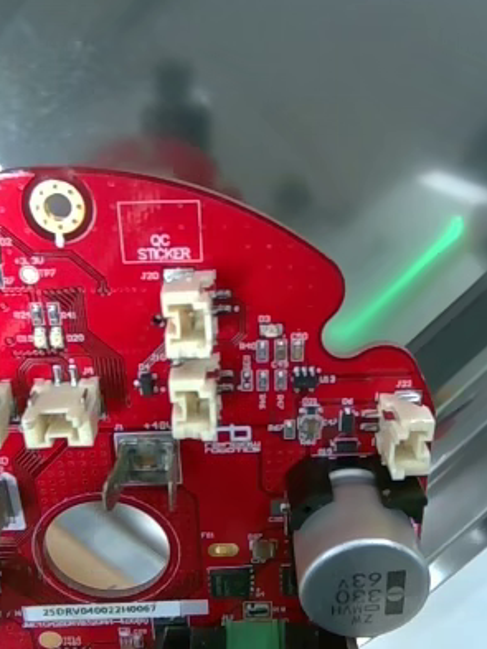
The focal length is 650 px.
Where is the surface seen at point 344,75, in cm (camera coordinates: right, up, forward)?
(2.8, 6.9, 18.1)

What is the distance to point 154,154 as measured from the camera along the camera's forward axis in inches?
7.19

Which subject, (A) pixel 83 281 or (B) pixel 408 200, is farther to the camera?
(B) pixel 408 200

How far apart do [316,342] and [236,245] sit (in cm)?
1.8

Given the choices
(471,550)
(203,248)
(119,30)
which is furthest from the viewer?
(471,550)

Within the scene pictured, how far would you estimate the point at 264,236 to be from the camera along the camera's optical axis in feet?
0.29

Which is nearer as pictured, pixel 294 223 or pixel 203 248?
pixel 203 248

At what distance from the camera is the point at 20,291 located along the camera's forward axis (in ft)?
0.29

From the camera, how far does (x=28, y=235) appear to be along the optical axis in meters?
0.09

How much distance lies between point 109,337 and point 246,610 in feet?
0.17

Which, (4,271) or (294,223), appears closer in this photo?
(4,271)

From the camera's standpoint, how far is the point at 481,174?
192mm

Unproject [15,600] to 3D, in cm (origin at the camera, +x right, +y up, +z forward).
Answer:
(-3.8, -4.6, 10.7)

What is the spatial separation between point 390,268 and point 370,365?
10.9 cm

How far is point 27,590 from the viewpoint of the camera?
0.349 feet

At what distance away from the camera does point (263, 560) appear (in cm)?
10.5

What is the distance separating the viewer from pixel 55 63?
0.17 m

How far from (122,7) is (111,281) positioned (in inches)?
4.46

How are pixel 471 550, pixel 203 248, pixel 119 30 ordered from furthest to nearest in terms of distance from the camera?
pixel 471 550
pixel 119 30
pixel 203 248

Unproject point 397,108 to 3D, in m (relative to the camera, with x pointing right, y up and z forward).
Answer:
(0.044, 0.061, 0.185)

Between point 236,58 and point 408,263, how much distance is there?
77mm

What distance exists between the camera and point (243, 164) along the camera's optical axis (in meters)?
0.19
